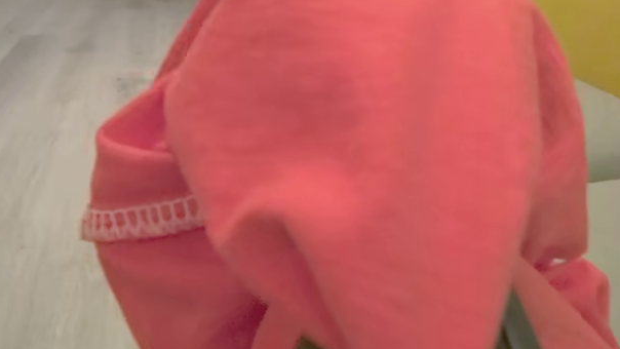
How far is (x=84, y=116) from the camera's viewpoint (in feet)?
5.981

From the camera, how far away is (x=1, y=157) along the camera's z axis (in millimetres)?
1561

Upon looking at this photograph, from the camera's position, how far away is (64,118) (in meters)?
1.804

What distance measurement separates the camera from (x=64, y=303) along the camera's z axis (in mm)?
1064

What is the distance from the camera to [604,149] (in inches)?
33.09

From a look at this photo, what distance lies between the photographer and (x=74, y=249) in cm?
119.5

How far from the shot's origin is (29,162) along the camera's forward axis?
1.543 m

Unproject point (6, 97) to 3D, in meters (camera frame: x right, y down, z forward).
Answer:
(-1.015, -0.274, 1.954)

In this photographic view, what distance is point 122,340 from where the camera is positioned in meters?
0.979

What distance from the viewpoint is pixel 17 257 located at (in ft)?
3.884
